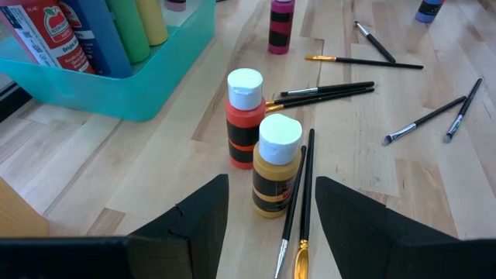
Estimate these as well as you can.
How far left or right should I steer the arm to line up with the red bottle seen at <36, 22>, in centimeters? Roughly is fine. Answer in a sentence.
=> The sideways correction needed to align the end effector with the red bottle seen at <36, 22> is 22 cm to the left.
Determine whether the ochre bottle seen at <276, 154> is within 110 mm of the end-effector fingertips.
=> Yep
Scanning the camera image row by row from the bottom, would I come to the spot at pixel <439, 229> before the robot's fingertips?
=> Yep.
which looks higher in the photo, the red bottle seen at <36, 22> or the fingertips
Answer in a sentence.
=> The red bottle seen at <36, 22> is higher in the photo.
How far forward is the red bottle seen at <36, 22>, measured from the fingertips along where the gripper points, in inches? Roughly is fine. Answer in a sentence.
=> To be level with the red bottle seen at <36, 22>, the gripper must still advance 7 in.
